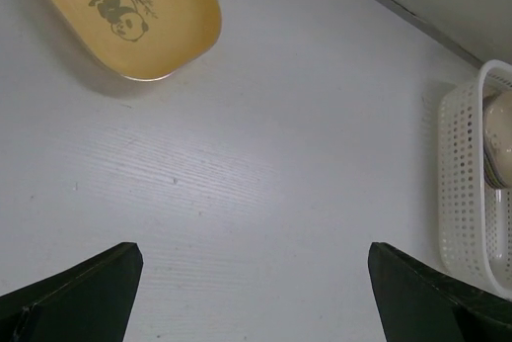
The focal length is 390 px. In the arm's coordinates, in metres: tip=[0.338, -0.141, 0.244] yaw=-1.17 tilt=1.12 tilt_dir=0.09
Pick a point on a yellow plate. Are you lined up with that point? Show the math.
Yellow plate: at (145, 19)
Where the gripper would land if lowered straight down: (121, 258)
Error right in the image ≈ 0.008 m
Error up in the image ≈ 0.227 m
Image right, in the arm's axes = (cos(yaw), sin(yaw)) = (cos(-1.17), sin(-1.17)) = (0.390, -0.921)
Image up, in the arm's axes = (-sin(yaw), cos(yaw)) = (0.921, 0.390)
Move = error right × image right + error up × image up = 0.008 × (0.390, -0.921) + 0.227 × (0.921, 0.390) = (0.212, 0.081) m
Goal = tip + move = (0.338, -0.141) + (0.212, 0.081) = (0.550, -0.060) m
Distance to move = √(0.212² + 0.081²) = 0.227 m
Lined up (within 0.02 m)? 0.227 ≥ 0.02, so no
